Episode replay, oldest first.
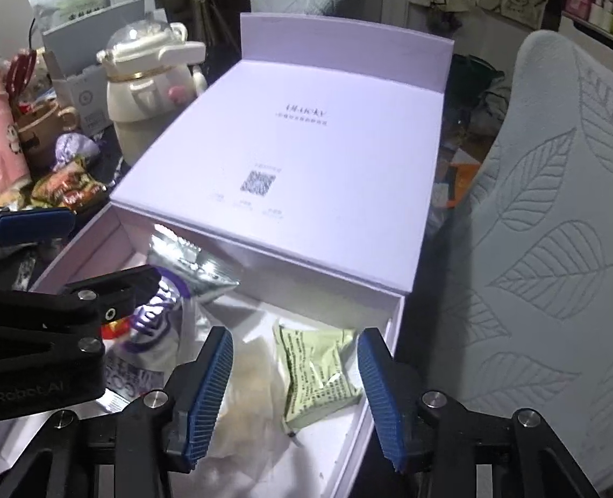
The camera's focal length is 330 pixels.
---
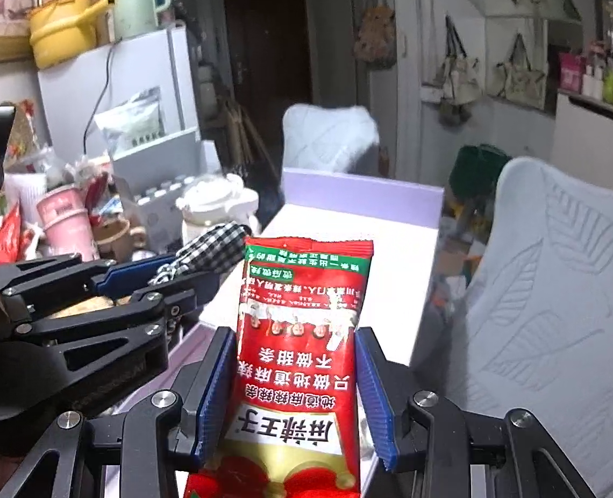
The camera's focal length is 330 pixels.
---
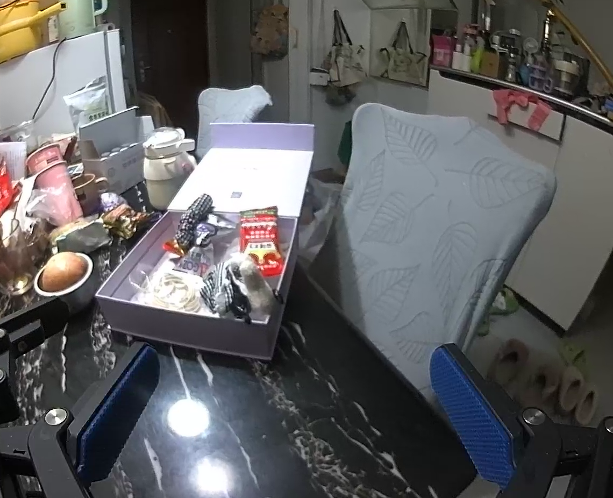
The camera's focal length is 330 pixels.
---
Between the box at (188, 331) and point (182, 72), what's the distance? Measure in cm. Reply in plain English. Best guess: 387.1 cm.
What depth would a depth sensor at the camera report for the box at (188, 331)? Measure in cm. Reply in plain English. 34.6 cm or so.
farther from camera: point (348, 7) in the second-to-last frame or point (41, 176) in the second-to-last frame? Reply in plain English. I think point (348, 7) in the second-to-last frame.
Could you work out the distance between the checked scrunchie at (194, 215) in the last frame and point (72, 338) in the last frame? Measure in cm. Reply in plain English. 25.5 cm or so.
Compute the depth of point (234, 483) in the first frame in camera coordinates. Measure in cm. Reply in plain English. Maybe 15.0 cm.
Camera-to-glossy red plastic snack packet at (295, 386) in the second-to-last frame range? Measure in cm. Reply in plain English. 10.7 cm or so.
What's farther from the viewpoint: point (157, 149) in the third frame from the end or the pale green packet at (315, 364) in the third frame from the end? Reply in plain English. That would be point (157, 149) in the third frame from the end.
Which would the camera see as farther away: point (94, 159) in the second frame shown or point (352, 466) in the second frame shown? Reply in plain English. Point (94, 159) in the second frame shown is the more distant one.
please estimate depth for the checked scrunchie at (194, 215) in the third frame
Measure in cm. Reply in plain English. Approximately 47.7 cm.
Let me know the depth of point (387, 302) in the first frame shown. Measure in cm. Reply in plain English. I'd estimate 17.9 cm.
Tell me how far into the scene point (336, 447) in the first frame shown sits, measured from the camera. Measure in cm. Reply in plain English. Point (336, 447) in the first frame shown sits about 16.4 cm away.
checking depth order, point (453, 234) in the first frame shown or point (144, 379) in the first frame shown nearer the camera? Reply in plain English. Point (144, 379) in the first frame shown is nearer the lens.
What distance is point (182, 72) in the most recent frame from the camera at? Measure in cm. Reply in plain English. It's roughly 328.0 cm from the lens.
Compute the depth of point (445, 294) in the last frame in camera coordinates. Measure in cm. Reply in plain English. 53.1 cm.
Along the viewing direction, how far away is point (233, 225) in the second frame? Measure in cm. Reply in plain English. About 18.6 cm from the camera.
